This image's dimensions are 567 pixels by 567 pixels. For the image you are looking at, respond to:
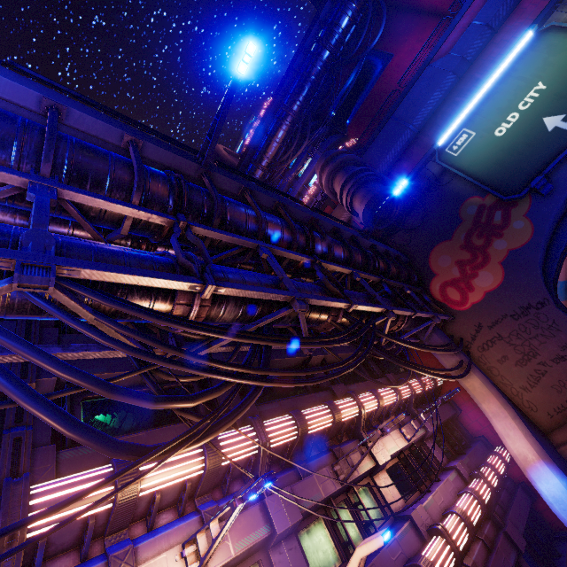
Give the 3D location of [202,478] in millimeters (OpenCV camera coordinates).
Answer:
(-1872, 4511, 6547)

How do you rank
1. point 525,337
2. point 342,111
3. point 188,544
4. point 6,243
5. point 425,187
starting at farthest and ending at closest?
point 342,111 > point 425,187 > point 525,337 > point 188,544 > point 6,243

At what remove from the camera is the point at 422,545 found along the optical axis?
8703 mm

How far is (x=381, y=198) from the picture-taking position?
1636 centimetres

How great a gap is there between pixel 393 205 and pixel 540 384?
11.6 metres

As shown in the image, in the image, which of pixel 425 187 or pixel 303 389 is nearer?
pixel 303 389

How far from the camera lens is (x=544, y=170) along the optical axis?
541 inches

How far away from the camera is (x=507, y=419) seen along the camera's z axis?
12.3 metres

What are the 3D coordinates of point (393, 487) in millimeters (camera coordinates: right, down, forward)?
(4033, 7468, 10367)

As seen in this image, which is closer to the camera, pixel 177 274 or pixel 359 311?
pixel 177 274

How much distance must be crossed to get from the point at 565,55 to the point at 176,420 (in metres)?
23.3

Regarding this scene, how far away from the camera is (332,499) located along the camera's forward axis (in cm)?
868

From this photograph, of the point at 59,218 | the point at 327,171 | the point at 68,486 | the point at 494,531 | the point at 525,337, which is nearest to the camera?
the point at 68,486

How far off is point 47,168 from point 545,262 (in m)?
21.7

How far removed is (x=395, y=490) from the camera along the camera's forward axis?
10320 mm

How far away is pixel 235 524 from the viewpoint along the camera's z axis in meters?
6.40

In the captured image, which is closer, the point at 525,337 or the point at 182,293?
the point at 182,293

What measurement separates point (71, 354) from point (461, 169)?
781 inches

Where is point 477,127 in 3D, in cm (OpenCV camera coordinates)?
(1109, -892, 1617)

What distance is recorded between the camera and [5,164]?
488 centimetres

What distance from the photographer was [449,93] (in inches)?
792

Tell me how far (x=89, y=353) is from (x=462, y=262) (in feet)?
59.4

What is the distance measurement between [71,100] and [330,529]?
12.8m
